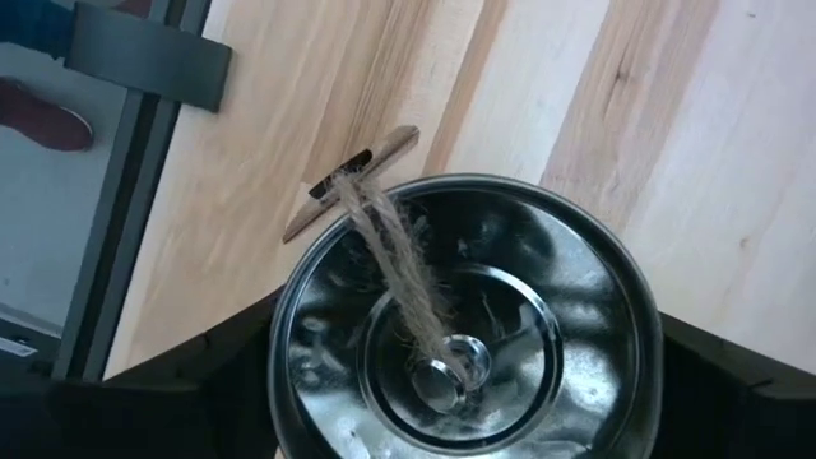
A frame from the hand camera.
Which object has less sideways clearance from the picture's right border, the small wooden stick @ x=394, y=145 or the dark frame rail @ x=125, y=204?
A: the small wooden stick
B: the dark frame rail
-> A
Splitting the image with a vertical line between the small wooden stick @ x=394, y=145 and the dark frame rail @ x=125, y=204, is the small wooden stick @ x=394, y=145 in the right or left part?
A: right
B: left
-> A
